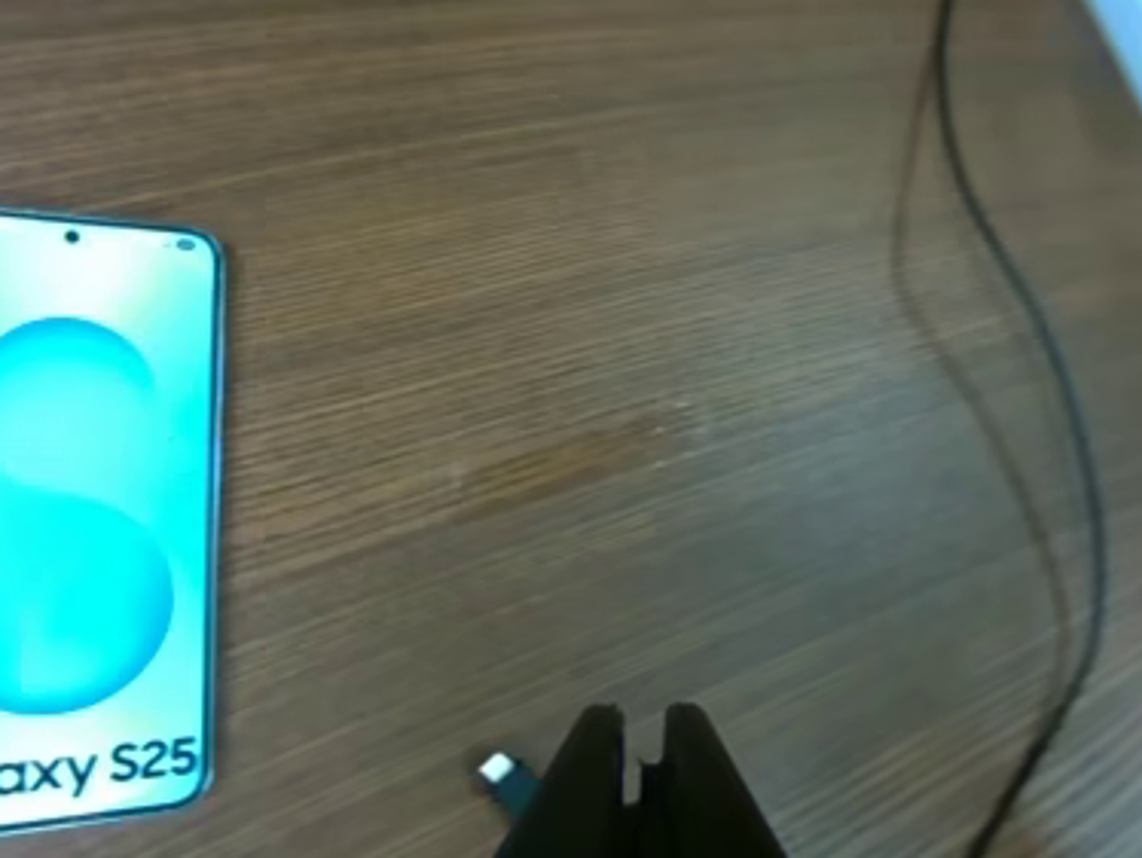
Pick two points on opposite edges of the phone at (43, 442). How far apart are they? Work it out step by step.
True size ≈ 14.6 cm
Opposite edges: (34, 826), (49, 216)
Apparent size = sqrt((49 - 34)^2 + (826 - 216)^2) = 610 px
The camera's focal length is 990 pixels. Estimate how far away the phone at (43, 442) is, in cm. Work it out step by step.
Depth = focal length * true size / apparent size = 990 * 14.6 / 610 = 23.7 cm
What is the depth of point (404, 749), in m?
0.274
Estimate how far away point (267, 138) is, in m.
0.278
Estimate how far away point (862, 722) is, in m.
0.347
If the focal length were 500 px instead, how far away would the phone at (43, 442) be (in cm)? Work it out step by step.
Depth = focal length * true size / apparent size = 500 * 14.6 / 610 = 12.0 cm
